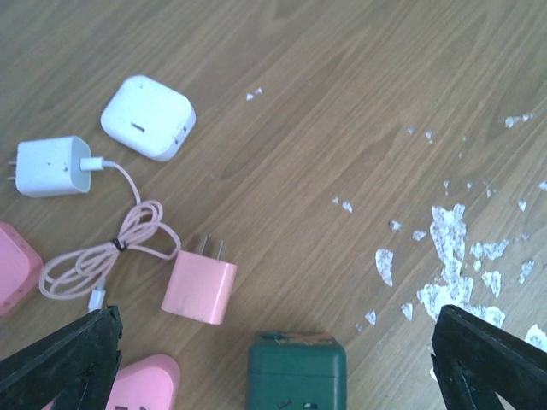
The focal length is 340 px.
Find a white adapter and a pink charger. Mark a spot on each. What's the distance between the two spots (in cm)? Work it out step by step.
White adapter: at (149, 117), depth ≈ 26.6 cm
Pink charger: at (21, 265), depth ≈ 24.3 cm
Offset in the image plane ≈ 14.3 cm
Depth offset = 26.6 - 24.3 = 2.3 cm
Straight-line distance = √(offset in the image plane² + depth offset²) = √(14.3² + 2.3²) = 14.5 cm
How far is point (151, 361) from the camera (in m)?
0.223
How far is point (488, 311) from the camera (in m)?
0.242
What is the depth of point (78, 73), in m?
0.296
